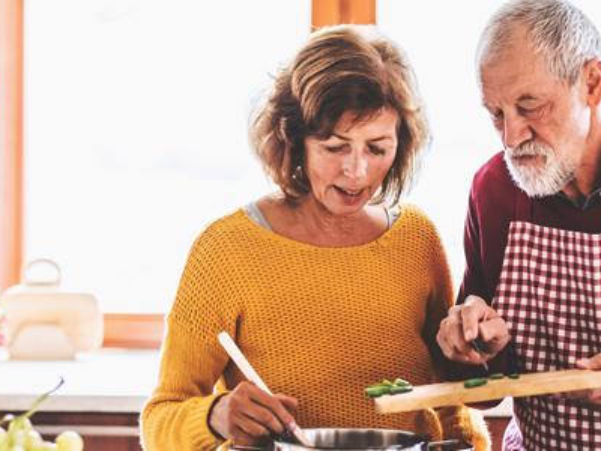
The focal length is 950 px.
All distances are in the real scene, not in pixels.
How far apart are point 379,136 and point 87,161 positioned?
173 centimetres

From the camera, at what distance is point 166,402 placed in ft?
4.01

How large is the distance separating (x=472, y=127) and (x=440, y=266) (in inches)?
53.6

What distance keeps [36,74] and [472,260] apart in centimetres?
177

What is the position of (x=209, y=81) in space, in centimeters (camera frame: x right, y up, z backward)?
(-26, 41, -274)

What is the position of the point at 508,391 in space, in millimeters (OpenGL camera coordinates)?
(220, -175, -985)

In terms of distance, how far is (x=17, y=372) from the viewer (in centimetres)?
234

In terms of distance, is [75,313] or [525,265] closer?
[525,265]

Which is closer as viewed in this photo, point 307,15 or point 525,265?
point 525,265

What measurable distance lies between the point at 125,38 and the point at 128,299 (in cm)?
75

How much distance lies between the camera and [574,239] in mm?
1261

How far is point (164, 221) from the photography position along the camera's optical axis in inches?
109

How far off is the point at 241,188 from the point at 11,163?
2.19 feet

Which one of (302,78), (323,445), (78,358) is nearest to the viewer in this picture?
(323,445)

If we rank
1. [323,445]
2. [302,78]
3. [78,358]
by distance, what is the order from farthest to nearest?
[78,358]
[302,78]
[323,445]

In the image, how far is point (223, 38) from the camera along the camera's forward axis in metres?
2.73

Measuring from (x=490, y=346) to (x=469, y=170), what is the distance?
5.11 ft

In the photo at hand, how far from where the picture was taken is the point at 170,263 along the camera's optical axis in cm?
276

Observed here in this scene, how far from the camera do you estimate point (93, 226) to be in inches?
109

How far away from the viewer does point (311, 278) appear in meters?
1.28

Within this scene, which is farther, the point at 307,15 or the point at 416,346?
the point at 307,15

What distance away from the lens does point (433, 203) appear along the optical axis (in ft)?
8.80

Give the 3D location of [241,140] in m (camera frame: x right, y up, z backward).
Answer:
(-0.17, 0.24, -2.71)
